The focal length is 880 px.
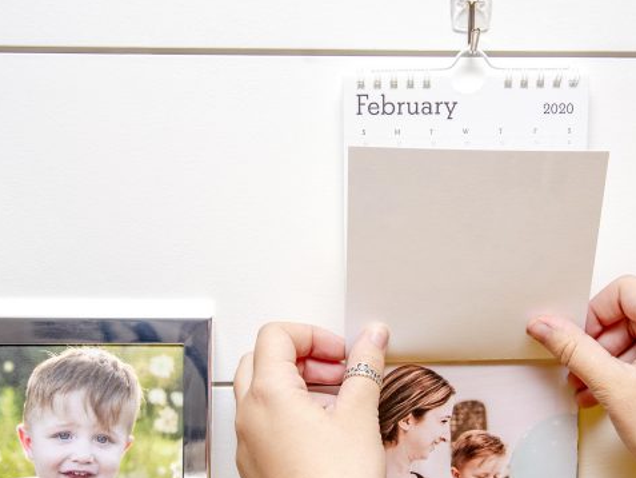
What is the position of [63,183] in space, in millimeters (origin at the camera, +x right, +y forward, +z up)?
(-158, 569, 34)

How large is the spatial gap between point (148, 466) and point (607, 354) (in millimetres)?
292

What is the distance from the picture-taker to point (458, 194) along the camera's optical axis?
51cm

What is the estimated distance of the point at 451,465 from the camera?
0.56 meters

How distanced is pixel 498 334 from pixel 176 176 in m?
0.23

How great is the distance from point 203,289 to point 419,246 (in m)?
0.14

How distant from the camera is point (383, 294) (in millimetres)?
534

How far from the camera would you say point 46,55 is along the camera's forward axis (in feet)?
1.87

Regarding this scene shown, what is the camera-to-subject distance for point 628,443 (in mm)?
521

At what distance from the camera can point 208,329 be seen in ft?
1.81

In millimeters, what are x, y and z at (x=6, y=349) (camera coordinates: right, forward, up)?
(-190, 555, -68)

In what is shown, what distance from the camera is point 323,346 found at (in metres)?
0.55

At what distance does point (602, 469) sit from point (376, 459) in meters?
0.16

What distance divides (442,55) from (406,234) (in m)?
0.13

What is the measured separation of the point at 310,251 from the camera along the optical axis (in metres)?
0.57

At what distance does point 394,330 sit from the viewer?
1.79ft

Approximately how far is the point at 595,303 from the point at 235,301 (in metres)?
0.23

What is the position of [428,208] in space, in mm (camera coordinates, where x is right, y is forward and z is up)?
(65, 509, 17)
